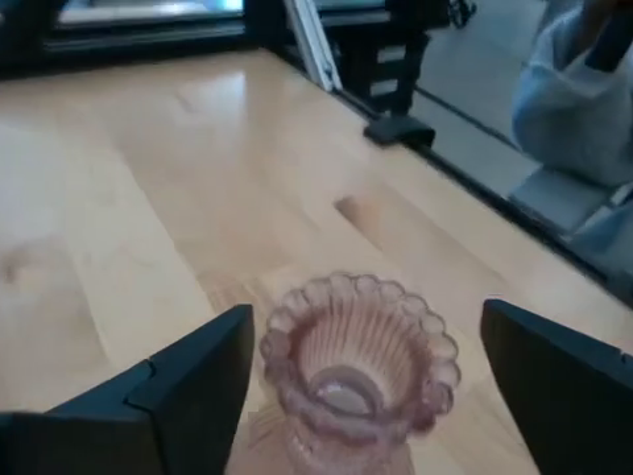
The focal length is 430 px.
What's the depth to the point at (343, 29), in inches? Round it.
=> Depth: 19 inches.
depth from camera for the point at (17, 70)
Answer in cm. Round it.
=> Looks like 35 centimetres.
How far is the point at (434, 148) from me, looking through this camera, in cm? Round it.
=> Maybe 33 centimetres.
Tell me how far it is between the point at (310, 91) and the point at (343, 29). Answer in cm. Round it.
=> That's roughly 16 centimetres.
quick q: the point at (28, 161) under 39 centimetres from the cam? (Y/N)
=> Y.
